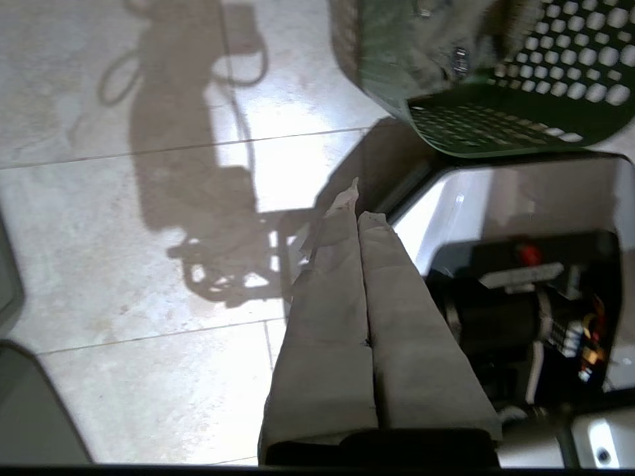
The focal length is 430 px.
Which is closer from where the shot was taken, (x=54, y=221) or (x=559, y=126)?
(x=559, y=126)

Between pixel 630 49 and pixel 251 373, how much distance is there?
83.0 centimetres

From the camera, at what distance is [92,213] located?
771 mm

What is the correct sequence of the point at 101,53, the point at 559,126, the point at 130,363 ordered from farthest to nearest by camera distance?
the point at 130,363, the point at 101,53, the point at 559,126

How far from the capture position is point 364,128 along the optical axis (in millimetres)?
763

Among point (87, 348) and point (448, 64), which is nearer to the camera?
point (448, 64)

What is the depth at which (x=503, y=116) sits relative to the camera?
2.015 feet

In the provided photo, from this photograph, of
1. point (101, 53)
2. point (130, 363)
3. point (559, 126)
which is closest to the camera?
point (559, 126)

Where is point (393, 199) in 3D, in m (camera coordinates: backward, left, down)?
(-0.573, -0.100, -0.051)

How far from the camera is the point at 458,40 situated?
60.8 centimetres

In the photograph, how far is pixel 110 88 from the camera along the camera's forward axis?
70.4 centimetres

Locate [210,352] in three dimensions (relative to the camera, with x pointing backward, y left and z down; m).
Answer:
(-0.893, 0.225, 0.241)

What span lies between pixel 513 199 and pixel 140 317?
2.323 ft

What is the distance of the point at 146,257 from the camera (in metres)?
0.809

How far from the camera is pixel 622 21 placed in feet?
1.494

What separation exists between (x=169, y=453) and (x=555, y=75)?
1.050 m

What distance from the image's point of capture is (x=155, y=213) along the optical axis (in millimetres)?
781

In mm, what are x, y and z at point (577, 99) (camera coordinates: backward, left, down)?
(-529, -320, -171)

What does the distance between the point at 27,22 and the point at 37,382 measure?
65.0 cm

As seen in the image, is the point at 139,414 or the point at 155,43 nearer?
the point at 155,43

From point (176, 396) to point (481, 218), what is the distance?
0.738m

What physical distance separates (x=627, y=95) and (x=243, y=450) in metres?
0.982

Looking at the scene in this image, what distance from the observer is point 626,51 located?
0.459 meters
